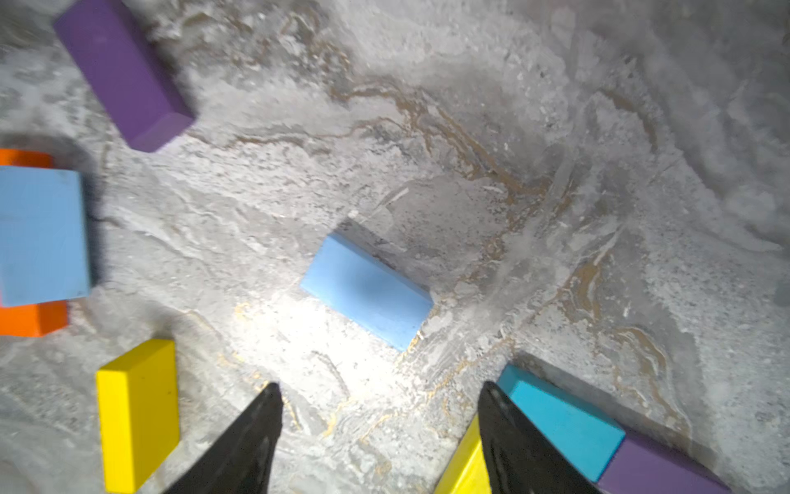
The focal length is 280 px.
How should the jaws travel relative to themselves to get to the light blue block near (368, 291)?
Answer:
0.9 centimeters left, then 1.0 centimeters up, then 4.5 centimeters forward.
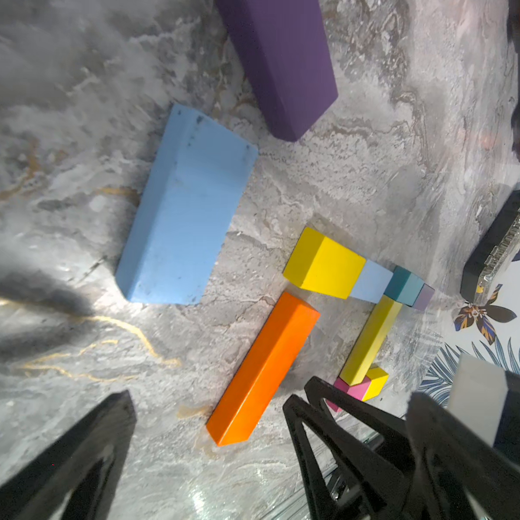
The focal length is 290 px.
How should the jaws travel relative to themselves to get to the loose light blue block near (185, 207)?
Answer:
2.7 centimeters left, then 5.6 centimeters up, then 2.8 centimeters forward.
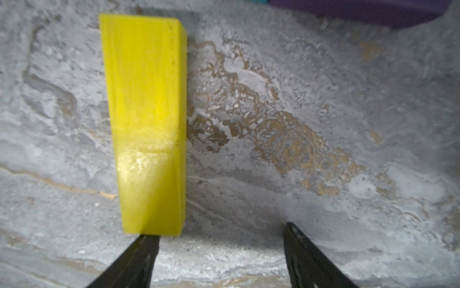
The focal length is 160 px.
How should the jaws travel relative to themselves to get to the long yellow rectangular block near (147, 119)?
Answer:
3.2 centimeters left, then 6.5 centimeters up, then 0.1 centimeters forward.
